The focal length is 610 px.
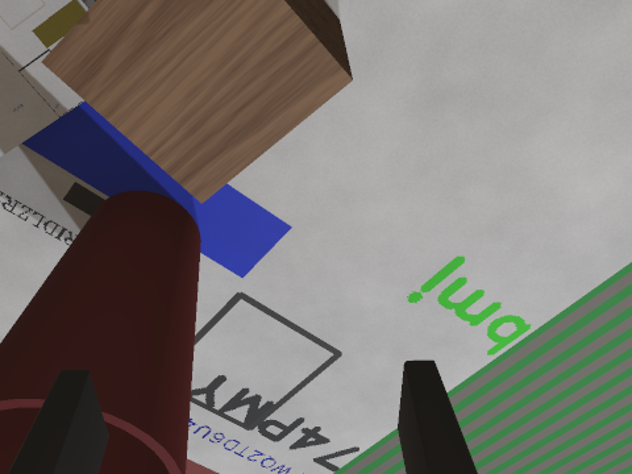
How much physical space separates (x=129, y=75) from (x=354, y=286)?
14.5 centimetres

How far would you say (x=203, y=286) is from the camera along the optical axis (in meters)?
0.264

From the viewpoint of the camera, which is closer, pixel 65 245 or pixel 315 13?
pixel 315 13

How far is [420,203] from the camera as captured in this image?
0.243 meters

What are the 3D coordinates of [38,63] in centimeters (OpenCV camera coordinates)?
(-9.1, -5.7, 19.7)

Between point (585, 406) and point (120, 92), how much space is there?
1.609 m

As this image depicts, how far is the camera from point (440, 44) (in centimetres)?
20.8

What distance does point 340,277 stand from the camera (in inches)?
10.38

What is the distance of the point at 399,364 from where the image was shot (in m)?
0.295

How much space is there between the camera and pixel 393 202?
24.3cm

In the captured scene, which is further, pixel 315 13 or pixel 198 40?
pixel 315 13

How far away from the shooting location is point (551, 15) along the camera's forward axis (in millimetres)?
204

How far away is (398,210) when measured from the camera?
9.64 inches

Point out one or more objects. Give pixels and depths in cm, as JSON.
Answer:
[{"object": "cube", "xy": [204, 77], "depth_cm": 15.4}, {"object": "cup", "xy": [103, 329], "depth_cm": 16.3}]

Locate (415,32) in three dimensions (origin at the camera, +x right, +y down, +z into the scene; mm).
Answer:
(33, -68, 205)

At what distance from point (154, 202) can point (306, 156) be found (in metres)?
0.060

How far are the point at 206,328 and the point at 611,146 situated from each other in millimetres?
183
